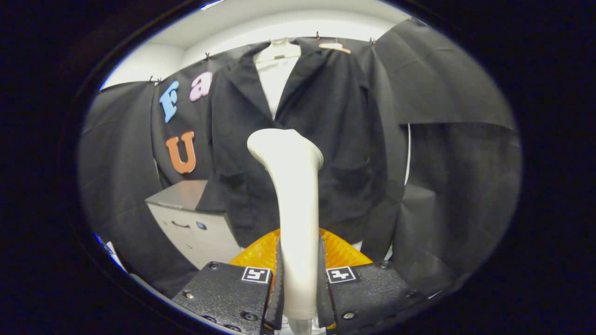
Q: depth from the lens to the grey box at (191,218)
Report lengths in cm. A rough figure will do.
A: 34 cm
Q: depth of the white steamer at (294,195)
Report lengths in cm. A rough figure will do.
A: 12 cm
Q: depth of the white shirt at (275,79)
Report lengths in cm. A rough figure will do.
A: 27 cm
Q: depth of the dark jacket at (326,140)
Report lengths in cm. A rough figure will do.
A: 29 cm
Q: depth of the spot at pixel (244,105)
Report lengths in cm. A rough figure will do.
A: 28 cm
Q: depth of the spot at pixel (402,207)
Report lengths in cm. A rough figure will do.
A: 79 cm
